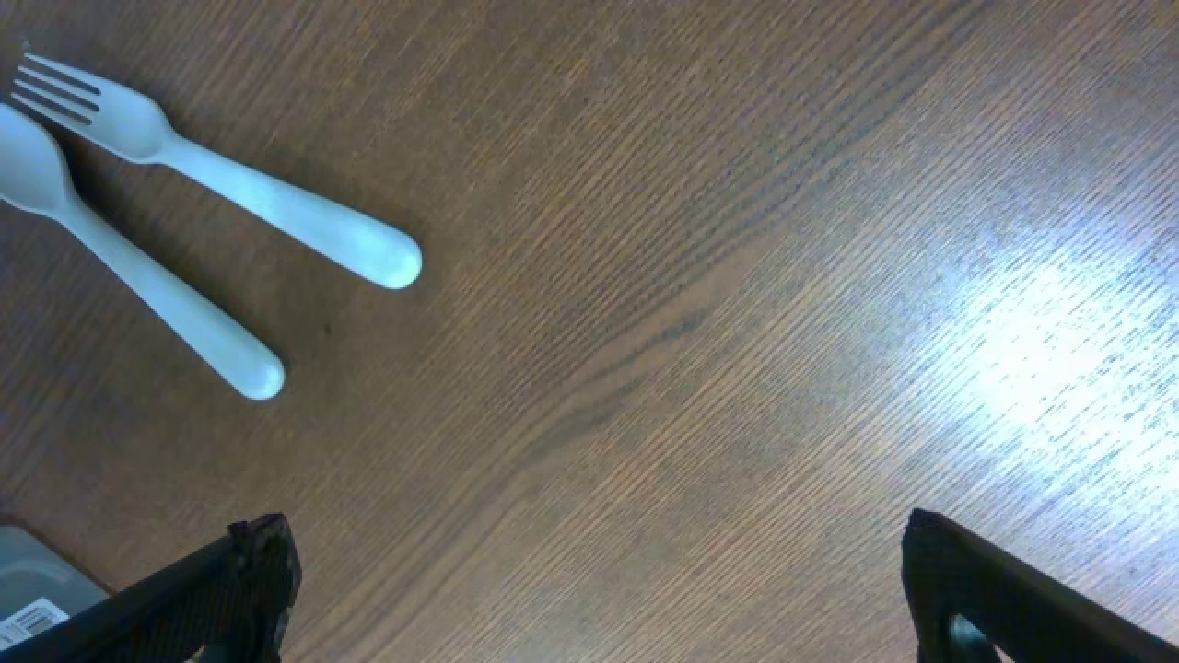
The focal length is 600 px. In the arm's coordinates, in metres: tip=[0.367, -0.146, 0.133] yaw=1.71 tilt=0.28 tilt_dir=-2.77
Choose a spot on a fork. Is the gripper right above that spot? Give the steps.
Fork: at (124, 126)
Where the gripper would land: (610, 363)
Error right in the image ~ -0.184 m
Error up in the image ~ 0.089 m
Image right, in the arm's axes = (cos(yaw), sin(yaw)) = (cos(1.71), sin(1.71)) = (-0.139, 0.990)
Image up, in the arm's axes = (-sin(yaw), cos(yaw)) = (-0.990, -0.139)
Move = error right * image right + error up * image up = -0.184 * (-0.139, 0.990) + 0.089 * (-0.990, -0.139) = (-0.063, -0.195) m
Target = tip + move = (0.367, -0.146) + (-0.063, -0.195) = (0.304, -0.341) m
Distance to move = sqrt((-0.063)**2 + (-0.195)**2) = 0.205 m
Lined up (within 0.02 m)? 0.205 >= 0.02, so no
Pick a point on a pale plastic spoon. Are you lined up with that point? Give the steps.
Pale plastic spoon: at (39, 192)
Where the gripper would land: (610, 363)
Error right in the image ~ -0.221 m
Error up in the image ~ 0.065 m
Image right, in the arm's axes = (cos(yaw), sin(yaw)) = (cos(1.71), sin(1.71)) = (-0.139, 0.990)
Image up, in the arm's axes = (-sin(yaw), cos(yaw)) = (-0.990, -0.139)
Move = error right * image right + error up * image up = -0.221 * (-0.139, 0.990) + 0.065 * (-0.990, -0.139) = (-0.034, -0.228) m
Target = tip + move = (0.367, -0.146) + (-0.034, -0.228) = (0.333, -0.374) m
Distance to move = sqrt((-0.034)**2 + (-0.228)**2) = 0.231 m
Lined up (within 0.02 m)? 0.231 >= 0.02, so no
